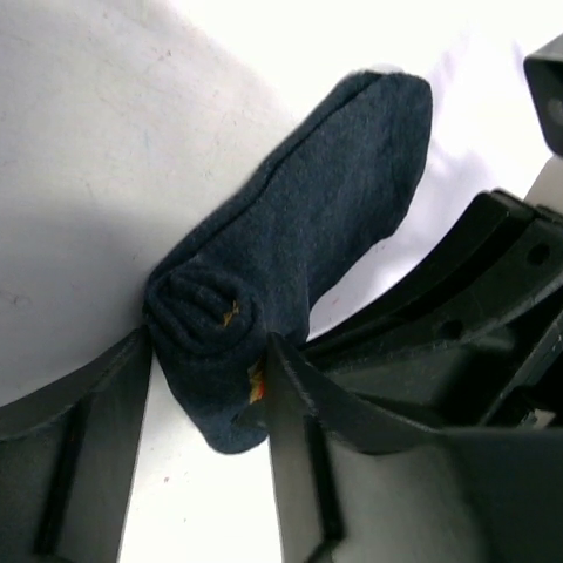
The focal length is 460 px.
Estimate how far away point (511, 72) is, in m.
0.26
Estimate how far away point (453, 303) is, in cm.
15.0
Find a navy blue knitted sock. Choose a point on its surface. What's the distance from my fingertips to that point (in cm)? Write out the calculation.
Where the fingertips would meet: at (204, 339), depth ≈ 14.9 cm
Navy blue knitted sock: at (332, 192), depth ≈ 17.9 cm
Forward = object depth - fingertip depth = 17.9 - 14.9 = 3.0 cm
Right of the fingertips ≈ 4.9 cm
Down from the fingertips ≈ -5.3 cm
Straight-line distance = sqrt(forward^2 + right^2 + down^2) = sqrt(3.0^2 + 4.9^2 + (-5.3)^2) = 7.8 cm
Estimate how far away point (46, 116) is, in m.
0.10
